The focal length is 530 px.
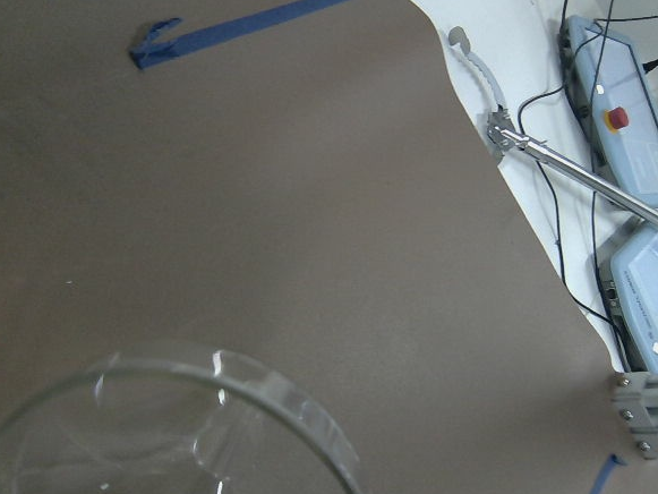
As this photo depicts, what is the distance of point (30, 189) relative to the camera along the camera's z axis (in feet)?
0.692

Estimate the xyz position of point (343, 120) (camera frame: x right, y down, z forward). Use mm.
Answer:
(9, -77, 321)

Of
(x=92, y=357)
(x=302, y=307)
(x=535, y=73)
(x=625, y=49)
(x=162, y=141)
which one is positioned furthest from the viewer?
(x=625, y=49)

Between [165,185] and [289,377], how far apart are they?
0.109 m

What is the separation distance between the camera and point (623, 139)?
731 millimetres

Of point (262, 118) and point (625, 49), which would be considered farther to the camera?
point (625, 49)

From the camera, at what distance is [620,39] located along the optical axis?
32.28 inches

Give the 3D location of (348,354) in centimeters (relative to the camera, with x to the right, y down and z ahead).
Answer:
(1.0, 5.7, 27.9)

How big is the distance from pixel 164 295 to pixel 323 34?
19.4cm

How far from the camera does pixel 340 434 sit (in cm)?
26.2

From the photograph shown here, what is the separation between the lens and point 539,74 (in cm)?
70.1

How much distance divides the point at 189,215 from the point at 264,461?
4.61 inches

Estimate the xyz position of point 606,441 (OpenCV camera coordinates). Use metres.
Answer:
(0.213, 0.149, 0.398)

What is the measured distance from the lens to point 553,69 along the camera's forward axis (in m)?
0.725

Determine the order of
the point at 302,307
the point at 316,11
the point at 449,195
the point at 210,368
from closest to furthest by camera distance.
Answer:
the point at 210,368
the point at 302,307
the point at 316,11
the point at 449,195

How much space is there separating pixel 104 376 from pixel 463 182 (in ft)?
0.873

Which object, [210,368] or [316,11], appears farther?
[316,11]

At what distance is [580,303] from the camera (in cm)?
61.9

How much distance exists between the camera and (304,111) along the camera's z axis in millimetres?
304

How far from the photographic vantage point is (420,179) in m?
0.348

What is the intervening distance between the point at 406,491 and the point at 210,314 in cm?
14.3

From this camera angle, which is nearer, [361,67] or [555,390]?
[361,67]

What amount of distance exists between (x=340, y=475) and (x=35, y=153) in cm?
19.6
